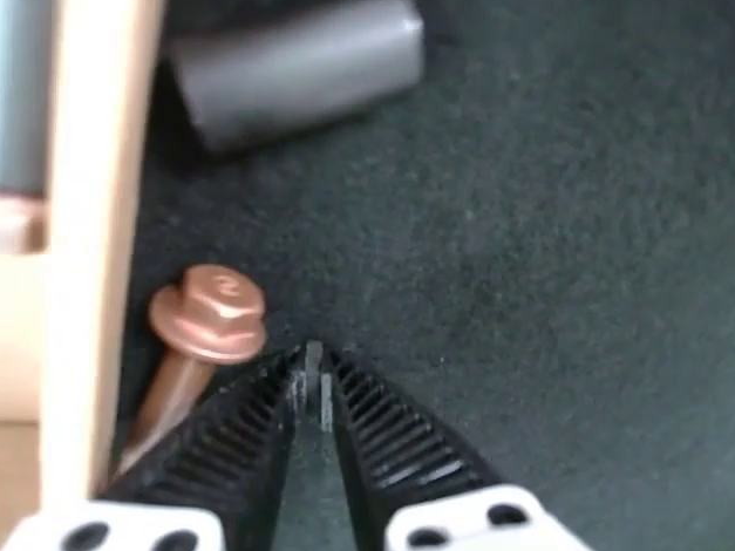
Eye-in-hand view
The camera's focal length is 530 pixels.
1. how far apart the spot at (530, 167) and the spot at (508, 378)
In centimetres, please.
5.7 cm
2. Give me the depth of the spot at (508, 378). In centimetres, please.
14.0 cm
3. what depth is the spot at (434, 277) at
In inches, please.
4.7 in
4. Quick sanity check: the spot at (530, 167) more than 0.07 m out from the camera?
yes
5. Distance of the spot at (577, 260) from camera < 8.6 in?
yes
